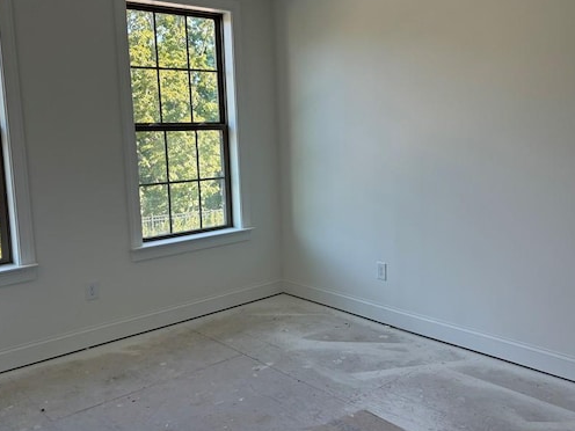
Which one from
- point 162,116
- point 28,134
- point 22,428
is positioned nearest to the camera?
point 22,428

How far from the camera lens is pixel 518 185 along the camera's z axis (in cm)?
296

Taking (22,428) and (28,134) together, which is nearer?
(22,428)

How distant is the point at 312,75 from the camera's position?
13.3 feet

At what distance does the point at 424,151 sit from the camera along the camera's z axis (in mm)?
3389

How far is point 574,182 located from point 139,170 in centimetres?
268

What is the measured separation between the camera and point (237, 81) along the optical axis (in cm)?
413

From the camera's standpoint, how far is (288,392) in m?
2.89

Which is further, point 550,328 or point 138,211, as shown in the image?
point 138,211

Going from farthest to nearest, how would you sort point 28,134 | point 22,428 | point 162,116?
point 162,116 → point 28,134 → point 22,428

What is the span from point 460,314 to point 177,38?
8.84 feet

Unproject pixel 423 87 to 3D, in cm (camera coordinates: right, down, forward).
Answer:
(85, -80, 334)

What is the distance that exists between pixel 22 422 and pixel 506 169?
279 centimetres

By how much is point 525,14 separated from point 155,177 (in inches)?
100

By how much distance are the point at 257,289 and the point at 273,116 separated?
141cm

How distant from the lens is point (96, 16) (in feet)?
11.2

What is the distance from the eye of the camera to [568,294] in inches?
112

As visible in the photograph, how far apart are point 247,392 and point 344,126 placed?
1.94 metres

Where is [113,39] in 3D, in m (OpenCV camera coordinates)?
(-1.12, -1.13, 3.50)

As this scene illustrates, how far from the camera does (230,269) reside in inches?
169

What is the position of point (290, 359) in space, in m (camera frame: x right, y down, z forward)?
(0.02, 0.86, 3.29)

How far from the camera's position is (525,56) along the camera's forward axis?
112 inches

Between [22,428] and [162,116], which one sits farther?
[162,116]
